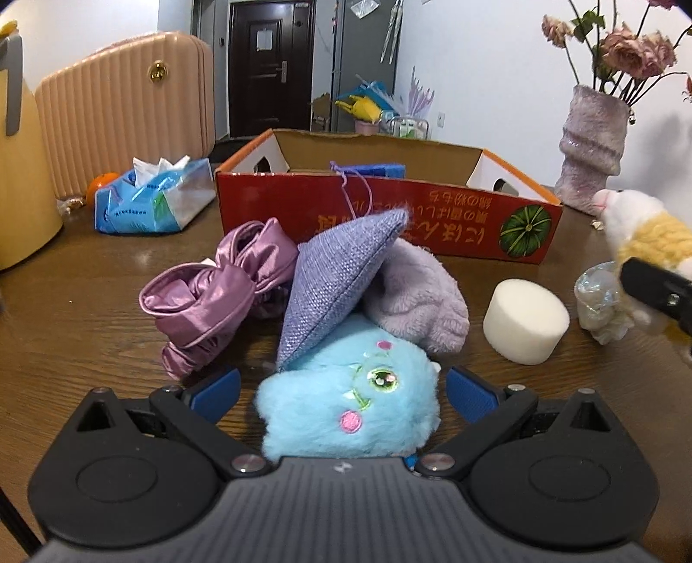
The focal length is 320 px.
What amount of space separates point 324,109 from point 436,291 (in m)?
3.774

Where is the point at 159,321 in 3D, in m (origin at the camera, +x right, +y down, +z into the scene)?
(-0.089, 0.015, 0.137)

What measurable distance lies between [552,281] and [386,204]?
0.184 m

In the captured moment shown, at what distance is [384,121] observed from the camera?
1966 millimetres

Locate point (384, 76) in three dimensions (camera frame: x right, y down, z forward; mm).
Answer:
(351, -1887, 2405)

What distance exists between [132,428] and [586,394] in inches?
5.24

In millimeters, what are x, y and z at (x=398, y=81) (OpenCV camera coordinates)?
(459, -1772, 2323)

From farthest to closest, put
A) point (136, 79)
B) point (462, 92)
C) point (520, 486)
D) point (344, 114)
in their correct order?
1. point (344, 114)
2. point (462, 92)
3. point (136, 79)
4. point (520, 486)

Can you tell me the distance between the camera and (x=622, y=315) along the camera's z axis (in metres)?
0.176

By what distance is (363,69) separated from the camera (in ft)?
7.747

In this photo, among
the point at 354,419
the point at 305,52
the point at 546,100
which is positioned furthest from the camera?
the point at 305,52

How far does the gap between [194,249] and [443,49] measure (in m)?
1.898

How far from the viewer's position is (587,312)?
0.206 metres

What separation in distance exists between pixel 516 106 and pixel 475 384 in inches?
48.37

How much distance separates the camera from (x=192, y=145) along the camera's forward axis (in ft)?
1.269

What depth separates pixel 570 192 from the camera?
1.577 feet

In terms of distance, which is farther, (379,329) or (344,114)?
(344,114)

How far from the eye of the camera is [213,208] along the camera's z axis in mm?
354

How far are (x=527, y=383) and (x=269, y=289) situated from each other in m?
0.173

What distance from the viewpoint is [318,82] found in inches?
147.95

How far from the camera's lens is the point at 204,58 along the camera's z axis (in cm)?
35.5

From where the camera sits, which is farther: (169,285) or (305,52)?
(305,52)

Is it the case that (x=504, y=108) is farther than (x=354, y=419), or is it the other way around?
(x=504, y=108)
